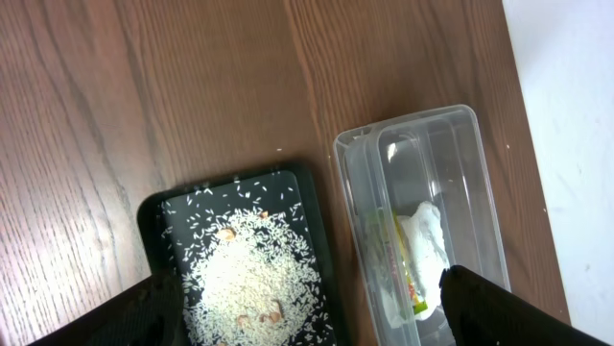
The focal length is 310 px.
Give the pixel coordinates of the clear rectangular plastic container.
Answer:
[460, 183]

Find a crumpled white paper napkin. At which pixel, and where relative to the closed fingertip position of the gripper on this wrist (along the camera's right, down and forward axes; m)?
(428, 231), offset (0.160, 0.043, 0.322)

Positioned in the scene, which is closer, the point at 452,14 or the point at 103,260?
the point at 103,260

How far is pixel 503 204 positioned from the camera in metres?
0.49

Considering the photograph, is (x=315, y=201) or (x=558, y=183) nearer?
(x=315, y=201)

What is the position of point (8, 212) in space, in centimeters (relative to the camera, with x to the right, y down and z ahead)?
(-31.1, 4.0, 31.8)

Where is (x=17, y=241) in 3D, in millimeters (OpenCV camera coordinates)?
(-303, 70, 320)

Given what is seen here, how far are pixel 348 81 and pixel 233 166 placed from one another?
19.1 cm

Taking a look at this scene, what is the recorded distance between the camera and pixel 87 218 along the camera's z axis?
336 mm

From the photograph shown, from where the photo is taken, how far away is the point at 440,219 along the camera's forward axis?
1.436 feet

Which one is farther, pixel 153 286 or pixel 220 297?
pixel 220 297

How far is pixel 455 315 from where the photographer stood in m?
0.09

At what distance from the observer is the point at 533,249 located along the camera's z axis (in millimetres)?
501

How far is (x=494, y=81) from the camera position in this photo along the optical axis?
1.590 feet

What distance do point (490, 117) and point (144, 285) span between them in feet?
1.74

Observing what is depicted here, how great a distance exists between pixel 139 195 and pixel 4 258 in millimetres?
140

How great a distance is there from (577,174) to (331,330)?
42.2 cm

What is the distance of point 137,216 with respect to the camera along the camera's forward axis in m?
0.32

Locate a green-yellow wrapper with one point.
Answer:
[408, 279]

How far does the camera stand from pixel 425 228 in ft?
1.36
